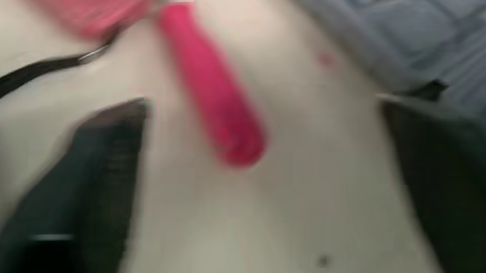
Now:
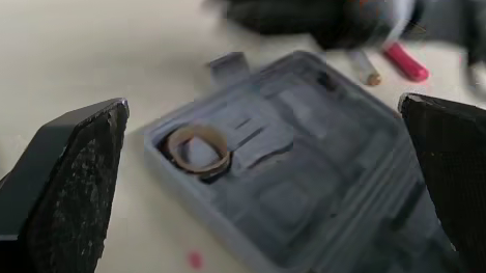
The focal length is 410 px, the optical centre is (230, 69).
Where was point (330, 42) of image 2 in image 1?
moved
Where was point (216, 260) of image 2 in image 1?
[345, 61]
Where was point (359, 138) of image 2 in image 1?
[479, 1]
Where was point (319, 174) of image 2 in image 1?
[440, 20]
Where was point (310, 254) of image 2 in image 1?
[435, 71]
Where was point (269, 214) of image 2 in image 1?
[395, 37]
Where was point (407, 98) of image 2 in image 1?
on the gripper
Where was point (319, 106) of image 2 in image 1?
out of view
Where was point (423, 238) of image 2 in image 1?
out of view
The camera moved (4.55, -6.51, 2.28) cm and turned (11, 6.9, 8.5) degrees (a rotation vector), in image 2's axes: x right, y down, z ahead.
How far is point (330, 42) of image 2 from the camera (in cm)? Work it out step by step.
Same point in image 1: it moved, so can't triangulate
Estimated depth ≈ 25.3 cm
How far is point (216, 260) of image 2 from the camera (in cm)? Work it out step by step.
Same point in image 1: (345, 61)
Lens distortion: small
Without the rotation = (345, 61) rotated by (-11, -6.9, -8.5) degrees = (298, 126)
Disparity in y = 126 - 260 = -134 px
Pixels from centre = 126 - 69 = 57 px
Depth = (focal length * move down - pixels from centre * move ahead) / disparity = (410 * (-6.51) - 57 * 2.28) / (-134) = (-2669.1 - 129.96) / (-134) = -2799.06 / (-134) = 20.9 cm
